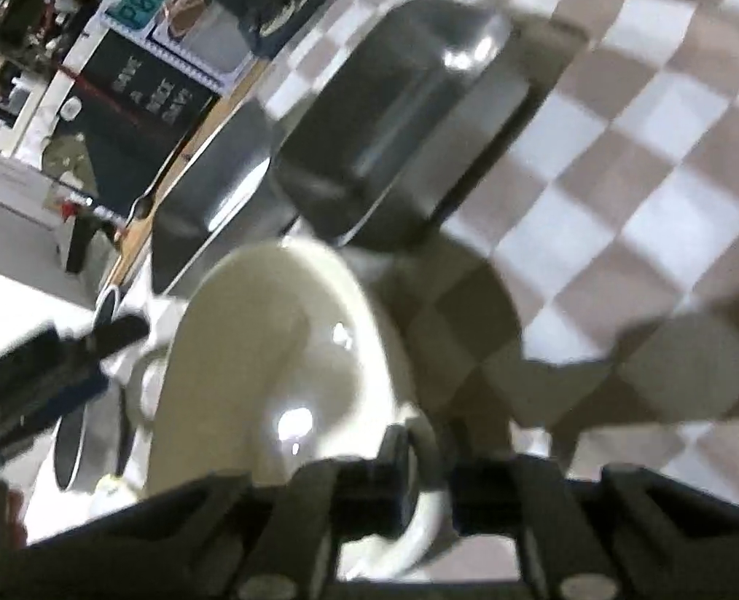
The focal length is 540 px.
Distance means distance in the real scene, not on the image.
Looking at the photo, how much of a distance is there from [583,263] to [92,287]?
2.34 meters

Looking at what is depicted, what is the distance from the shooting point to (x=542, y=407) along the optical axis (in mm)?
177

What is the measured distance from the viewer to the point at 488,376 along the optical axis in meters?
0.20

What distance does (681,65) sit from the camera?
0.18 metres

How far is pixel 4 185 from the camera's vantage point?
196.3cm

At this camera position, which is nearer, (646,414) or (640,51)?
(646,414)

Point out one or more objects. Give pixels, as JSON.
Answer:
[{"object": "cream two-handled bowl", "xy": [291, 376]}]

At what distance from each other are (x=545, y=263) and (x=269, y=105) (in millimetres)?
286

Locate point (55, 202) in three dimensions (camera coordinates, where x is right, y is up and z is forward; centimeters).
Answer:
(-143.9, 43.9, 213.7)

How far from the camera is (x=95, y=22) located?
1481 mm

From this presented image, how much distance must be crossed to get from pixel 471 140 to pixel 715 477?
169mm

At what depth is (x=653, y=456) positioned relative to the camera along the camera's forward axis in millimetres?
145

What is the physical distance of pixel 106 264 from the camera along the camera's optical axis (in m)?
2.11

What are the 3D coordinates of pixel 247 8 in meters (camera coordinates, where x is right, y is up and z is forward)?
(-0.408, 0.920, 1.514)

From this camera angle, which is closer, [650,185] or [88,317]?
[650,185]

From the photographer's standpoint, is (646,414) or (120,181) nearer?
(646,414)

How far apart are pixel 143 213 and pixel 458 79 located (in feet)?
6.47

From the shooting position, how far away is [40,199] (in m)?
2.09
